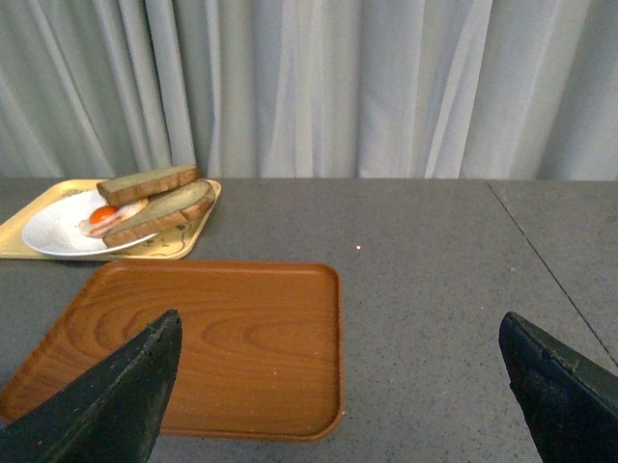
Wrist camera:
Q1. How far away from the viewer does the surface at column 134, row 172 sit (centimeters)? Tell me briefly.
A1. 73.8 centimetres, roughly.

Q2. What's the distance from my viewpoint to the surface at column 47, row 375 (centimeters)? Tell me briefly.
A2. Close to 36.4 centimetres.

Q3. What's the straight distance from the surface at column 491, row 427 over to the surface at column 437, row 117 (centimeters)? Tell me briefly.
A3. Approximately 46.6 centimetres.

